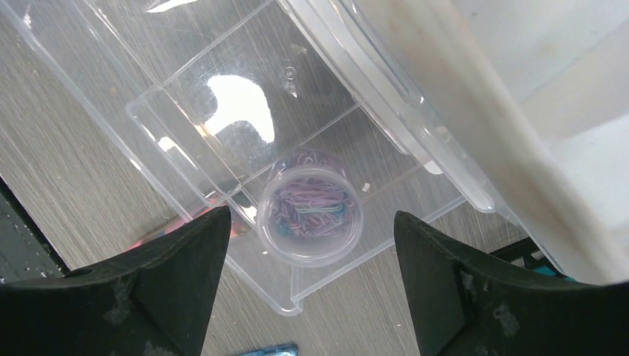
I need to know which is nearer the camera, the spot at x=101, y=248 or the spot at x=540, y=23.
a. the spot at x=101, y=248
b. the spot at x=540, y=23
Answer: b.
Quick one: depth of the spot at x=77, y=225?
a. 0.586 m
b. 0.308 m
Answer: b.
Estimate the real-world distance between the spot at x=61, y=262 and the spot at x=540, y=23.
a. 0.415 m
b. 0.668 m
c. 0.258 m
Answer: a.
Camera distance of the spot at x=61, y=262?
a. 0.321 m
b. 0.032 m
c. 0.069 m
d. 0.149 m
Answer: a.
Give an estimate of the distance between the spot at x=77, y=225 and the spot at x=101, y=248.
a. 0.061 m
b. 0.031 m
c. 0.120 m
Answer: b.
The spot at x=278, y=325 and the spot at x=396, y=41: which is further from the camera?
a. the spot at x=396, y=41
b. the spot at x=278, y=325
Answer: b.
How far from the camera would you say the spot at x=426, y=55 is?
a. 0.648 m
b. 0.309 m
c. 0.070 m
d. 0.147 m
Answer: c.
